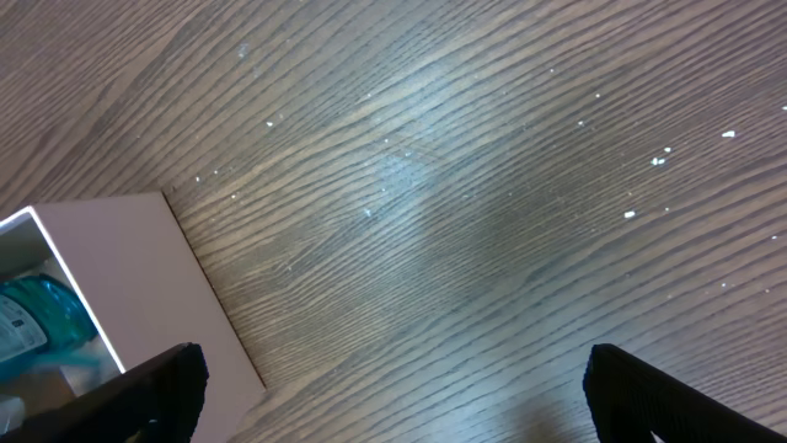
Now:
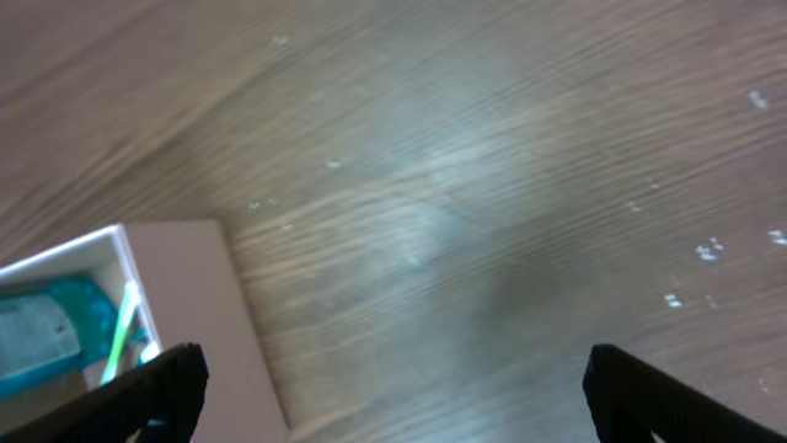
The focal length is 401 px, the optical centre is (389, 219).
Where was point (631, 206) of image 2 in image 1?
[575, 120]
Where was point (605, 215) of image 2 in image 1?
[550, 134]
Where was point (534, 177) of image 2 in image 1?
[473, 105]
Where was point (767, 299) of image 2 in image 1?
[719, 195]
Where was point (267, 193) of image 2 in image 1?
[207, 164]
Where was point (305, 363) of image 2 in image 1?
[275, 328]
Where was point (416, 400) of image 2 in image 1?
[388, 347]
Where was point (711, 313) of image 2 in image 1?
[665, 217]
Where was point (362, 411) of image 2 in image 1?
[338, 366]
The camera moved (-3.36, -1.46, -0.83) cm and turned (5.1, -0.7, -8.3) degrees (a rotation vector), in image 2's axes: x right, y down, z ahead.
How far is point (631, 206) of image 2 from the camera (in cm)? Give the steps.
In image 1: (575, 120)
Lens distortion: small
Without the rotation = (575, 120) rotated by (-5.1, 0.7, 8.3) degrees = (588, 184)
Parallax in x = 588 - 631 = -43 px
Pixels from centre = 588 - 389 = 199 px
Depth = (focal length × move right - pixels from centre × move ahead) / parallax = (401 × (-3.36) - 199 × (-0.83)) / (-43) = (-1347.36 - (-165.17)) / (-43) = -1182.19 / (-43) = 27.5 cm
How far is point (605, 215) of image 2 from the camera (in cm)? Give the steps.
In image 1: (550, 134)
Lens distortion: small
Without the rotation = (550, 134) rotated by (-5.1, 0.7, 8.3) degrees = (562, 194)
Parallax in x = 562 - 605 = -43 px
Pixels from centre = 562 - 389 = 173 px
Depth = (focal length × move right - pixels from centre × move ahead) / parallax = (401 × (-3.36) - 173 × (-0.83)) / (-43) = (-1347.36 - (-143.59)) / (-43) = -1203.77 / (-43) = 28.0 cm
